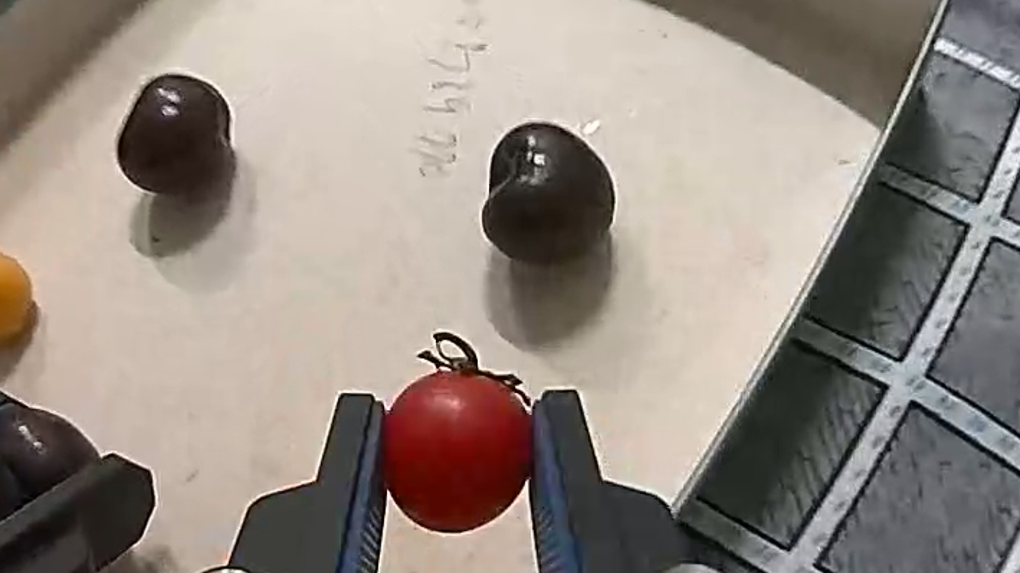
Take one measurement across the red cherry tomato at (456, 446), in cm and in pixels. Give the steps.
Actual span ≈ 2.2 cm
Edge pixels: (410, 518), (502, 376)
Span in the image = sqrt((502 - 410)^2 + (518 - 376)^2) = 169 px
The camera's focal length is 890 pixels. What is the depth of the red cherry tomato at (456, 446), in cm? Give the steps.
Depth = focal length * actual span / span in the image = 890 * 2.2 / 169 = 11.6 cm
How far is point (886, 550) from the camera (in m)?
0.138
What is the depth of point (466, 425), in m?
0.108
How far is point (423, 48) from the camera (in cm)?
21.5
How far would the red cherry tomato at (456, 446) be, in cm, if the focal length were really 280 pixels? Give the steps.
Depth = focal length * actual span / span in the image = 280 * 2.2 / 169 = 3.6 cm
